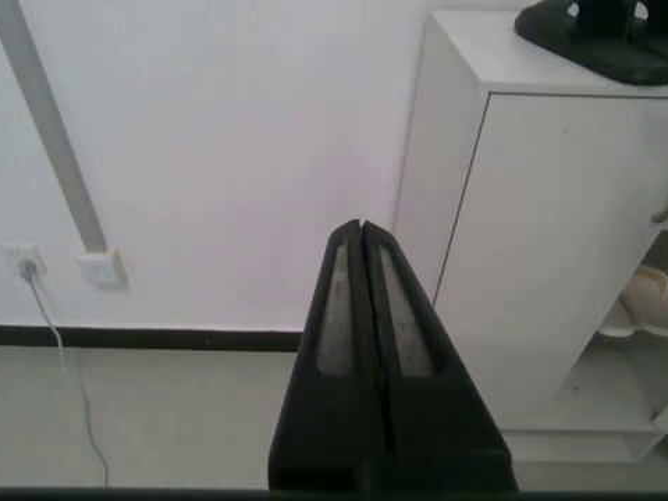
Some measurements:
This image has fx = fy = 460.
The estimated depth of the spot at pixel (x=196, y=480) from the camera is 30.1 inches.
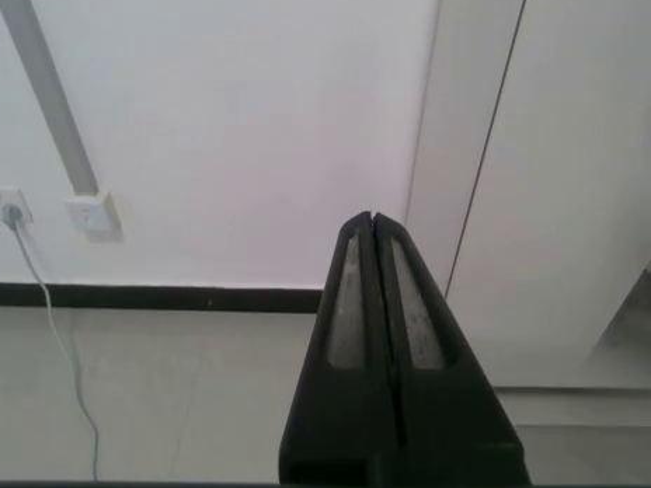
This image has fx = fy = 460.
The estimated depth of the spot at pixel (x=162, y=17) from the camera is 22.5 inches.
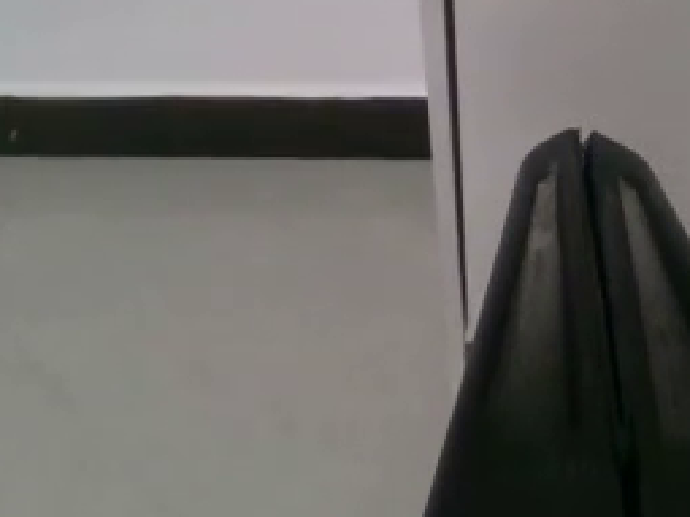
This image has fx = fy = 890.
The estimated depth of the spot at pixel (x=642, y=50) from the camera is 11.4 inches.
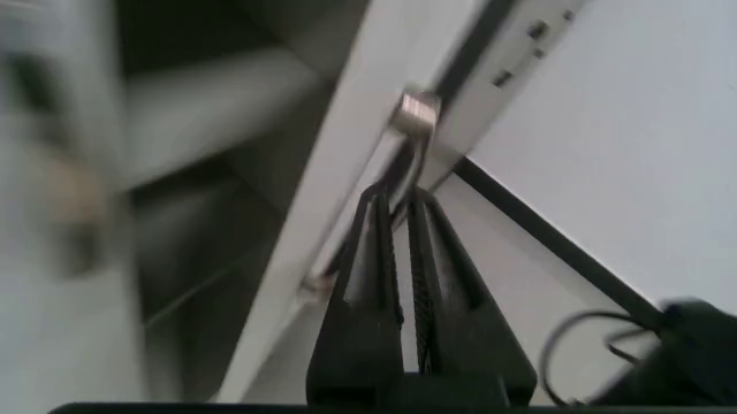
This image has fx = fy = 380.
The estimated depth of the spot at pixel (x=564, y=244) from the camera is 37.4 inches.
